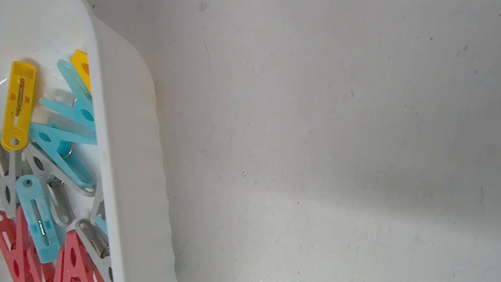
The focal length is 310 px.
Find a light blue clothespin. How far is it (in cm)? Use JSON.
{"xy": [80, 112], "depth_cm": 18.8}
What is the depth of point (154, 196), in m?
0.170
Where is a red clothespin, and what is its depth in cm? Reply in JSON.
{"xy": [2, 224], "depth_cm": 21.1}
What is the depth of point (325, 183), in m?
0.167
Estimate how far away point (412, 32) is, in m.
0.155
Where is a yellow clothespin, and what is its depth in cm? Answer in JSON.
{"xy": [23, 72], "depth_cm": 19.9}
